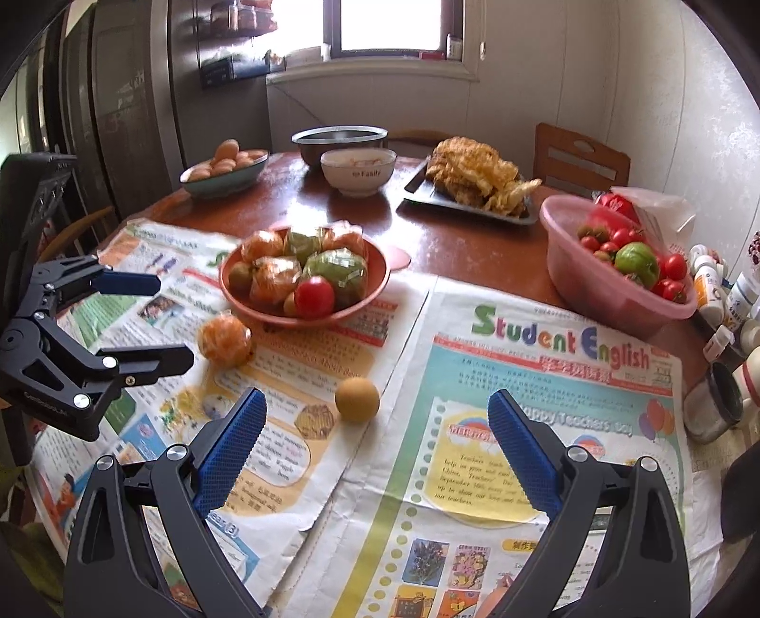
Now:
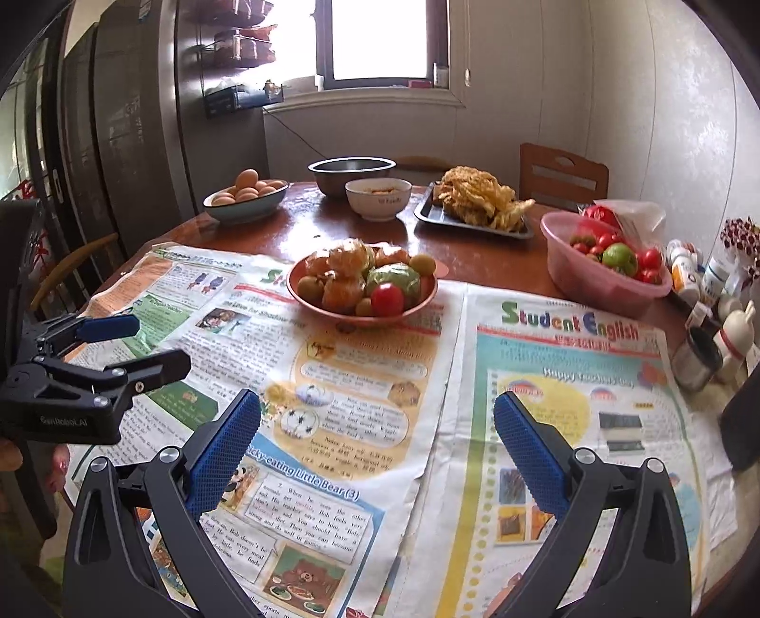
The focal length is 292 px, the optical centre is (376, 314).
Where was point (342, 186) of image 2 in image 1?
[319, 157]
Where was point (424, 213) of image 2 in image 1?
[410, 188]
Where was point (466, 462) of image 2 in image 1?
[371, 522]
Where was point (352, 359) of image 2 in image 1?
[268, 368]
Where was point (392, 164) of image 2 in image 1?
[383, 135]
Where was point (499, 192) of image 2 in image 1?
[499, 168]
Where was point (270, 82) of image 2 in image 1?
[270, 52]
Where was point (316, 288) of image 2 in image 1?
[247, 277]
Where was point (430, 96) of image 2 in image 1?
[442, 69]
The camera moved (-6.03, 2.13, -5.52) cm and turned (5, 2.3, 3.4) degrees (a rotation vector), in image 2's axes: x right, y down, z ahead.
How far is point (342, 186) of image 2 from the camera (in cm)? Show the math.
Same point in image 1: (319, 157)
Lens distortion: too large to triangulate
Depth by eye ~ 53.8 cm
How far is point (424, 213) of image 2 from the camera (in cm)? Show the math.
Same point in image 1: (410, 188)
Lens distortion: too large to triangulate
Depth by eye ~ 49.2 cm
